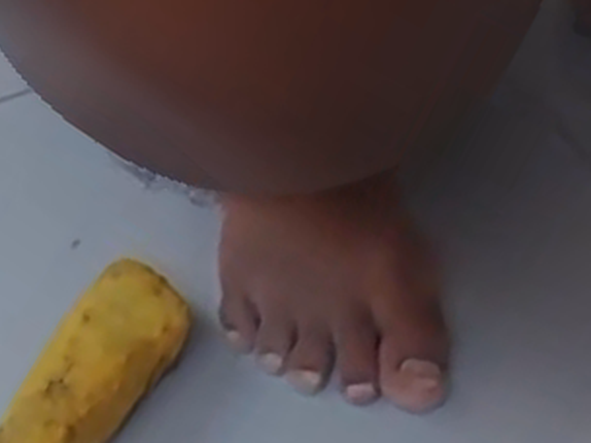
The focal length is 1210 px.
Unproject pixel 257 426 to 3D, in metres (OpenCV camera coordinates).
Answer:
(-0.017, 0.092, 0.544)

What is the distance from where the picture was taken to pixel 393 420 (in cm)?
54.3

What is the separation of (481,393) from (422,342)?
34 mm

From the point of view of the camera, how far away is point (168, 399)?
0.550 m

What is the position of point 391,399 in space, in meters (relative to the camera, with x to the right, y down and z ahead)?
(0.043, 0.080, 0.548)

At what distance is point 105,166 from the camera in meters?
0.657

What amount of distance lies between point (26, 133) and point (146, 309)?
0.198 meters

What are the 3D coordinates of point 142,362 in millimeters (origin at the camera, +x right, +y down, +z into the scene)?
(-67, 61, 522)

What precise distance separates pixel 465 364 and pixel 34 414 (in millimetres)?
198

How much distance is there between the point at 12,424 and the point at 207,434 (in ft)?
0.301

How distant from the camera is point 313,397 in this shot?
0.553m

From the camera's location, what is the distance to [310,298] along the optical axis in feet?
1.882

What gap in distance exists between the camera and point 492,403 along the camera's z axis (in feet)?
1.801

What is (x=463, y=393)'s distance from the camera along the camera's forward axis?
55.0 centimetres

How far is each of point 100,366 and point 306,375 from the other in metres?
0.101

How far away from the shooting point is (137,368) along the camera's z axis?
0.519 meters

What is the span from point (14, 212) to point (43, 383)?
0.166 metres

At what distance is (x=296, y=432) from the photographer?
1.780 ft
